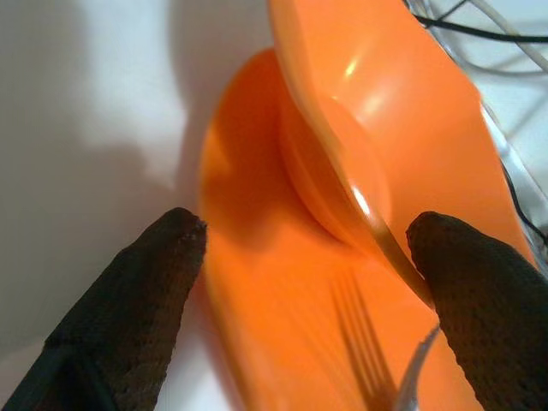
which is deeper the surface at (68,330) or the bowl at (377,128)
The bowl at (377,128) is the more distant one.
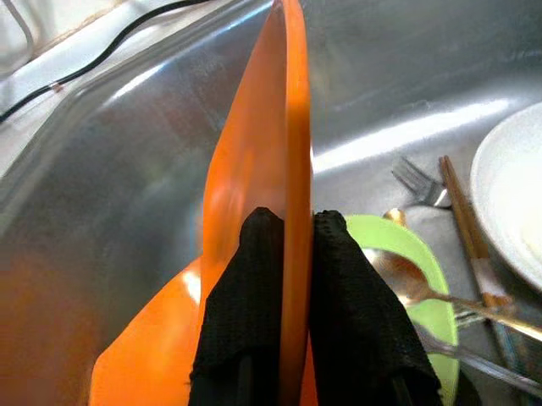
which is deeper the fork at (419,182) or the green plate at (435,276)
The fork is the more distant one.
